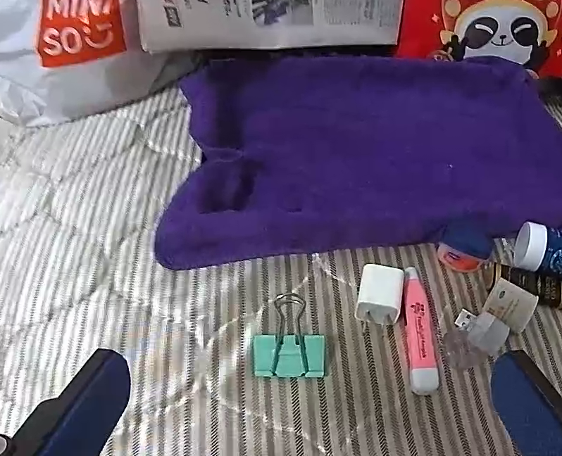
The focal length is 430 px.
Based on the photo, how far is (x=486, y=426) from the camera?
217 millimetres

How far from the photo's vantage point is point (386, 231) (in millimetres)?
286

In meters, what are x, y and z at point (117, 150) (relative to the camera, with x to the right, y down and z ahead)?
(-0.154, -0.073, 0.383)

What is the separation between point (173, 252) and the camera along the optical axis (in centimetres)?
28.8

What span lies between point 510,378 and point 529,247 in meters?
0.21

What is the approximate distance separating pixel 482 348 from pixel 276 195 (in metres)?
0.18

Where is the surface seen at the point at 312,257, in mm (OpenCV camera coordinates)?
(22, 21, 301)

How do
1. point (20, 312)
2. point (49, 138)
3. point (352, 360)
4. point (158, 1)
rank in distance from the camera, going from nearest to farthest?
point (352, 360) < point (20, 312) < point (158, 1) < point (49, 138)

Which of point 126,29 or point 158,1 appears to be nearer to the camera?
point 158,1

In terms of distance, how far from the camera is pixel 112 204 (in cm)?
33.8

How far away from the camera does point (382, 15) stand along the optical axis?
392 mm

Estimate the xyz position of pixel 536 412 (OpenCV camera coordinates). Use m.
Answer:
(0.057, 0.042, 0.079)

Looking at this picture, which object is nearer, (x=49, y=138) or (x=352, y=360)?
(x=352, y=360)

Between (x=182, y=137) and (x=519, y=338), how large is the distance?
12.88 inches

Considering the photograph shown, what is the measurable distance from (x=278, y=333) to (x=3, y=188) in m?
0.30

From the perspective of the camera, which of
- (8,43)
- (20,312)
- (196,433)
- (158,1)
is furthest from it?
(8,43)

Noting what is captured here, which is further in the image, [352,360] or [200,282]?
[200,282]

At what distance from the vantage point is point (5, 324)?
268 mm

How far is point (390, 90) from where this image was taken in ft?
1.35

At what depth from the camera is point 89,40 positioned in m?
0.33

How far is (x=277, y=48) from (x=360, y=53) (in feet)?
0.28

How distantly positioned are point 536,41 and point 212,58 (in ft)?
1.18

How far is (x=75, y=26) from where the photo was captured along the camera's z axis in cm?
31.6
